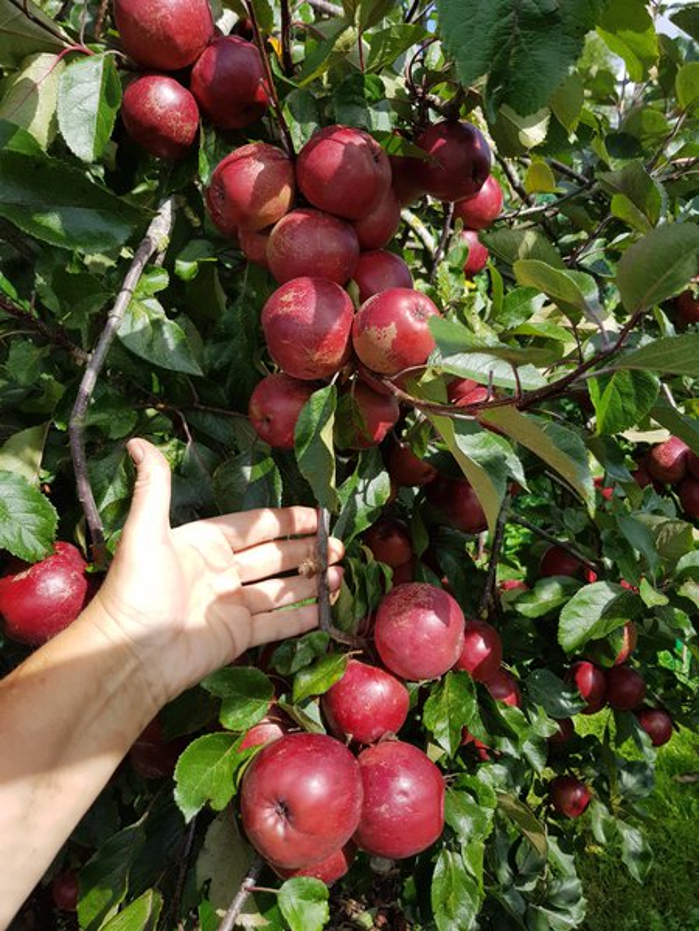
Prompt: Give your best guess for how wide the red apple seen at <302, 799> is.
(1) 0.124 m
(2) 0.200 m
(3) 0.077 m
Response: 3

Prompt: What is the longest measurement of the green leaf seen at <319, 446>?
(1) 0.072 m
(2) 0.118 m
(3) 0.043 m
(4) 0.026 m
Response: 1

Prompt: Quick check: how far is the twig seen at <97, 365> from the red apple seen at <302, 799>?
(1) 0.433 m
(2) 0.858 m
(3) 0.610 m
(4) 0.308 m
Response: 4

